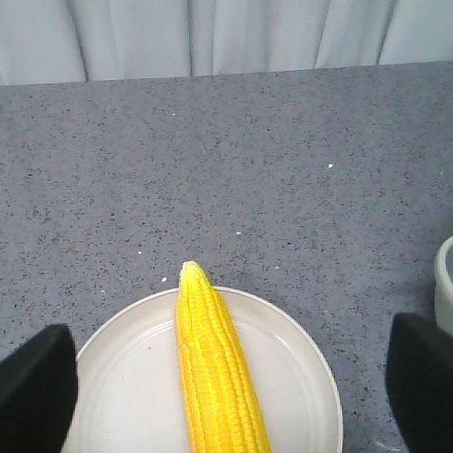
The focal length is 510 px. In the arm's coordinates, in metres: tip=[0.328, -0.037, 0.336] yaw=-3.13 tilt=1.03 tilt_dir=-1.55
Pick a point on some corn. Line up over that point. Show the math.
Corn: at (232, 451)
Going straight down, the gripper lands: below the image
Error right in the image: about 0.005 m
Error up in the image: about 0.029 m
Image right, in the arm's axes = (cos(yaw), sin(yaw)) = (cos(-3.13), sin(-3.13)) = (-1.000, -0.012)
Image up, in the arm's axes = (-sin(yaw), cos(yaw)) = (0.012, -1.000)
Move = error right * image right + error up * image up = 0.005 * (-1.000, -0.012) + 0.029 * (0.012, -1.000) = (-0.005, -0.029) m
Target = tip + move = (0.328, -0.037) + (-0.005, -0.029) = (0.323, -0.066) m
Distance to move = sqrt((-0.005)^2 + (-0.029)^2) = 0.029 m
Lined up before the move (within 0.02 m)? 0.029 >= 0.02, so no
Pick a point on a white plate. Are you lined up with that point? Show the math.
White plate: at (126, 446)
Going straight down, the gripper lands: below the image
Error right in the image: about -0.067 m
Error up in the image: about 0.043 m
Image right, in the arm's axes = (cos(yaw), sin(yaw)) = (cos(-3.13), sin(-3.13)) = (-1.000, -0.012)
Image up, in the arm's axes = (-sin(yaw), cos(yaw)) = (0.012, -1.000)
Move = error right * image right + error up * image up = -0.067 * (-1.000, -0.012) + 0.043 * (0.012, -1.000) = (0.068, -0.042) m
Target = tip + move = (0.328, -0.037) + (0.068, -0.042) = (0.396, -0.079) m
Distance to move = sqrt(0.068^2 + (-0.042)^2) = 0.080 m
Lined up (within 0.02 m)? 0.080 >= 0.02, so no
